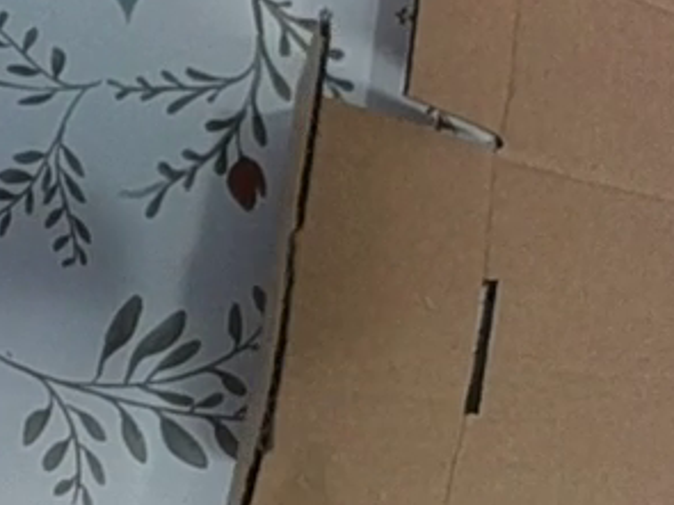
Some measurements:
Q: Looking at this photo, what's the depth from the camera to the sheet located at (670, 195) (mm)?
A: 196 millimeters, roughly.
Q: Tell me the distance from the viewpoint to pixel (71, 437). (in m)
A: Around 0.152 meters.
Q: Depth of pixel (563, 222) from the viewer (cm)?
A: 18.5 centimeters from the camera.
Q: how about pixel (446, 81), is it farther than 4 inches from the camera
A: Yes.
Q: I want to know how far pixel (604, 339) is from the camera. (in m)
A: That's 0.191 meters.
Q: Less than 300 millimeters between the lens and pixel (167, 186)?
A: Yes.
